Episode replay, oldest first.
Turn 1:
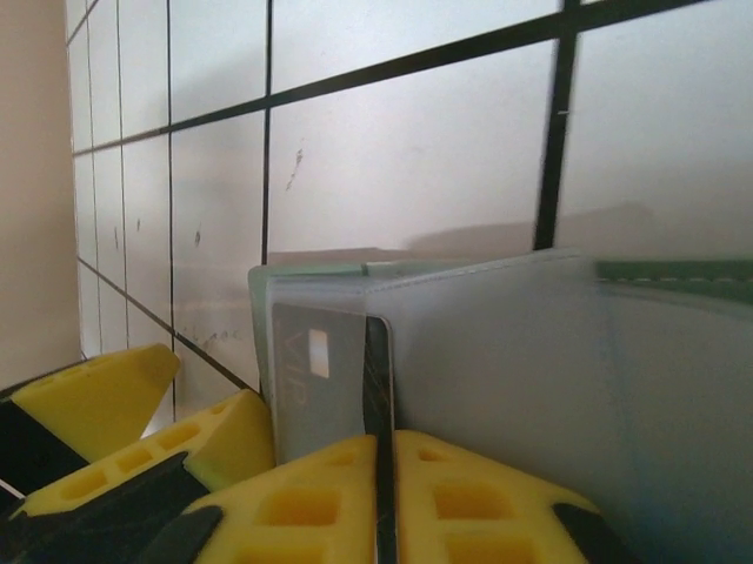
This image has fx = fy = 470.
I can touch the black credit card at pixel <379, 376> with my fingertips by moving 0.001 meters to the left, 0.007 meters up and 0.017 meters forward.
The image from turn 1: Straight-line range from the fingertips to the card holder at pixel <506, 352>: 0.032 meters.
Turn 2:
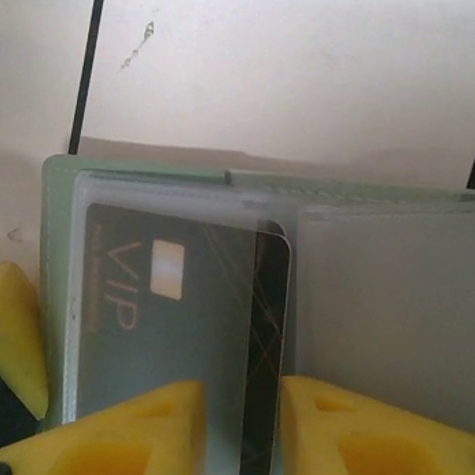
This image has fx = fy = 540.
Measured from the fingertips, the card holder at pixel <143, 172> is 0.053 meters away.
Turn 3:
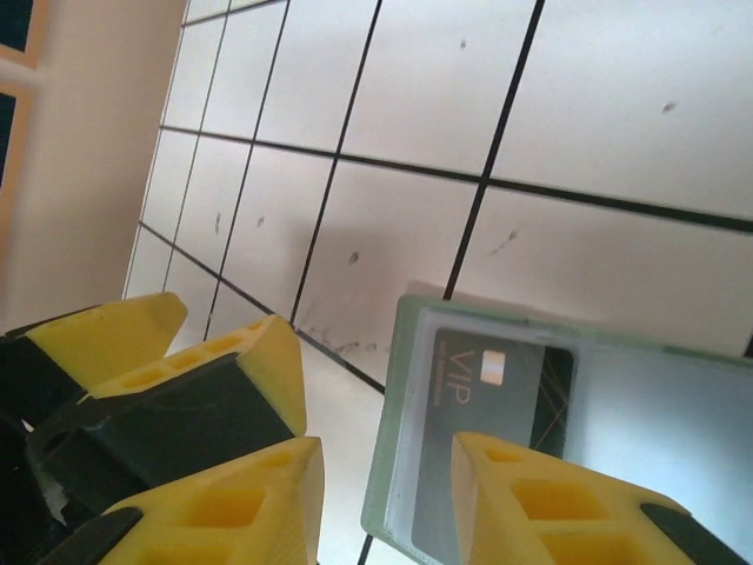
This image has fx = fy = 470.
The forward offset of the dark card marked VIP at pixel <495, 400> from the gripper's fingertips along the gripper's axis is 0.067 meters.
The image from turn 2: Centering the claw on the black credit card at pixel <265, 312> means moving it 0.005 meters to the right and 0.010 meters up.
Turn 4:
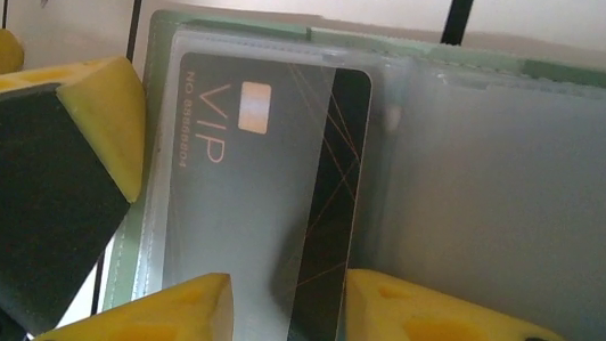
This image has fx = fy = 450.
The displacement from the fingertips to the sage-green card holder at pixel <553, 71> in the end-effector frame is 0.044 meters to the right, 0.048 meters up and 0.003 meters forward.
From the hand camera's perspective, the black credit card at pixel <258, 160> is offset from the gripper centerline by 0.018 meters up.
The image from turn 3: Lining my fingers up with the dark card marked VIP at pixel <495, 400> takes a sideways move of 0.042 meters to the right.
